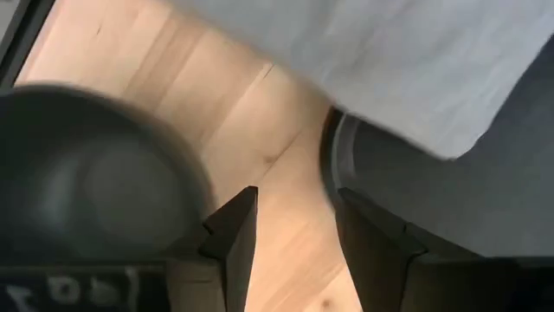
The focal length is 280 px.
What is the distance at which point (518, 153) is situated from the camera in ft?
0.611

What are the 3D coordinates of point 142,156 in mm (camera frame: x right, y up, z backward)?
(-99, 0, -209)

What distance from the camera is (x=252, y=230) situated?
8.9 cm

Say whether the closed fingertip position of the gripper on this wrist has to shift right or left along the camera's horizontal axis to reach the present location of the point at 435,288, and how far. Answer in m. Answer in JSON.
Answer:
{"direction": "right", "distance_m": 0.020}

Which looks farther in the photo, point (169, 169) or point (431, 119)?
point (169, 169)

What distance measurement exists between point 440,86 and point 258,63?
111mm

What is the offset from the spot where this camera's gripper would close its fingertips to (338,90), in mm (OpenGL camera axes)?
(25, 55, -49)

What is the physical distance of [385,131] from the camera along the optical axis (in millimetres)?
188

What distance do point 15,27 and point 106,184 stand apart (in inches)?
5.12

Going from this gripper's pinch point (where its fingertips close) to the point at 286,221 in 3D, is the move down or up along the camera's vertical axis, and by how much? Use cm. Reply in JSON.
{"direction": "down", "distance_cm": 3.0}

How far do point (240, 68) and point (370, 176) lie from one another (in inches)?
4.58

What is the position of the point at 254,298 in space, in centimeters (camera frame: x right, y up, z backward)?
(-1.7, -11.6, -22.8)

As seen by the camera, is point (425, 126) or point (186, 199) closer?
point (425, 126)

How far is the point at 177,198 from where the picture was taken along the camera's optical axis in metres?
0.212

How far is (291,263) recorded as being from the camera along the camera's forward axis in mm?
219

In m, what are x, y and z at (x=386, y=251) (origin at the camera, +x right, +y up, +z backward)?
(0.027, -0.024, -0.069)

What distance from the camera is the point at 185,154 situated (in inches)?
8.20

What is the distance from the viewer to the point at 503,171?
7.45 inches

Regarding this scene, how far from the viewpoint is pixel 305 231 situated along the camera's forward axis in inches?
8.30

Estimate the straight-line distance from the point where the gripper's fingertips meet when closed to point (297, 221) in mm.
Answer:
105

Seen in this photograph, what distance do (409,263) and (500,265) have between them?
22mm

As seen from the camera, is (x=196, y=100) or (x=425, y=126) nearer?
(x=425, y=126)

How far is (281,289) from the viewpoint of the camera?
224 millimetres

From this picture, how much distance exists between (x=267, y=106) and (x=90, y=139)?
0.438ft

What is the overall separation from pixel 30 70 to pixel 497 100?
1.013 feet
